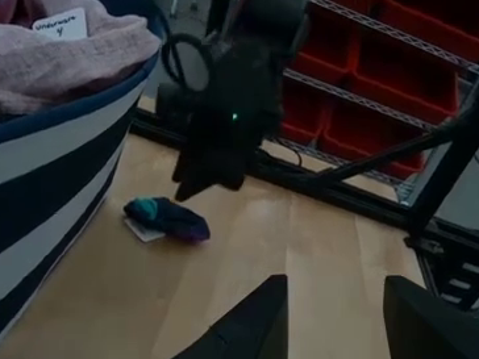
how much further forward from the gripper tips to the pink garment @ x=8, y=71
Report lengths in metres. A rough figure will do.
0.21 meters.
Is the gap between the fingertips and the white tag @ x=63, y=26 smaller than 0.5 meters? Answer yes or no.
Yes.
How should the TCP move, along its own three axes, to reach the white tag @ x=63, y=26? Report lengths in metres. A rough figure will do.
Left: 0.20 meters; up: 0.09 meters; forward: 0.28 meters.
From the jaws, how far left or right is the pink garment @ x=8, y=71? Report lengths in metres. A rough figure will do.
Left: 0.21 meters.
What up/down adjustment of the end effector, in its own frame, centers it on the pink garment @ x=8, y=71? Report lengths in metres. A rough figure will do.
Up: 0.05 meters.
